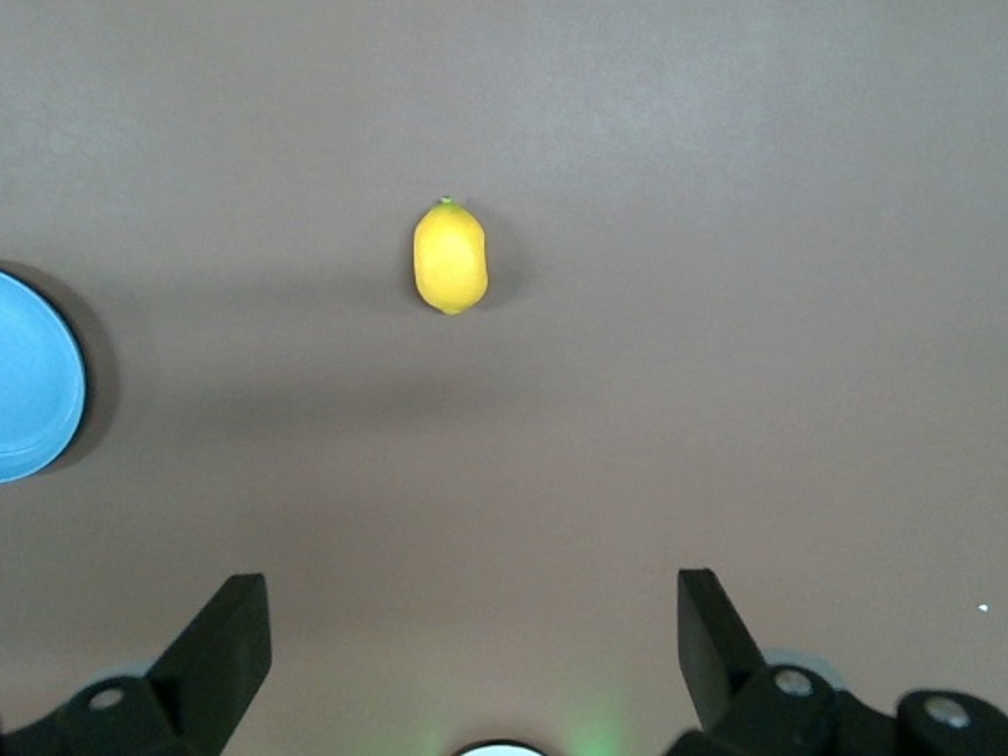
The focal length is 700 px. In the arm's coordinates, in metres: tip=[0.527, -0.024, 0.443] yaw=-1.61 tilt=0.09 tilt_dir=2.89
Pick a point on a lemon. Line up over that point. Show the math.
Lemon: at (450, 269)
Where the gripper would land: (513, 291)
Offset right in the picture ≈ -0.046 m
Offset up in the picture ≈ 0.026 m
Picture right, in the arm's axes = (cos(yaw), sin(yaw)) = (cos(-1.61), sin(-1.61)) = (-0.039, -0.999)
Picture up, in the arm's axes = (-sin(yaw), cos(yaw)) = (0.999, -0.039)
Move = offset right × picture right + offset up × picture up = -0.046 × (-0.039, -0.999) + 0.026 × (0.999, -0.039) = (0.028, 0.045) m
Target = tip + move = (0.527, -0.024) + (0.028, 0.045) = (0.555, 0.021) m
Distance to move = √(0.028² + 0.045²) = 0.053 m
Lined up before moving (within 0.02 m)? 0.053 ≥ 0.02, so no
